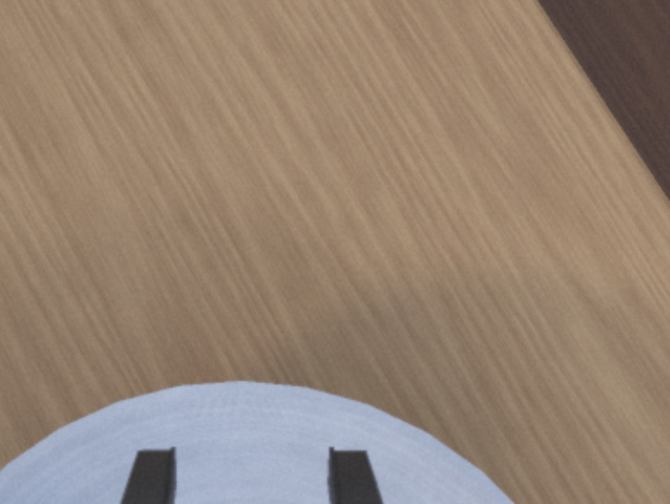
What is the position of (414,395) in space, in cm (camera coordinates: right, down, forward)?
(2.1, 3.9, 26.4)

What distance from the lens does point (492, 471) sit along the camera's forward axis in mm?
261

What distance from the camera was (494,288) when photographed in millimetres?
270

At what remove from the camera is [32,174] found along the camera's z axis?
10.89 inches

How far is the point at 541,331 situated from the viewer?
26.8 centimetres

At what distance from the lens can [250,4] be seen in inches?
11.25

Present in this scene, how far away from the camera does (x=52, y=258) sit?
0.272m

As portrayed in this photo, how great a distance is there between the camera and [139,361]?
26.7cm

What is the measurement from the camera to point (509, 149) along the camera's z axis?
0.277 metres

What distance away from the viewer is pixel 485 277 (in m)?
0.270
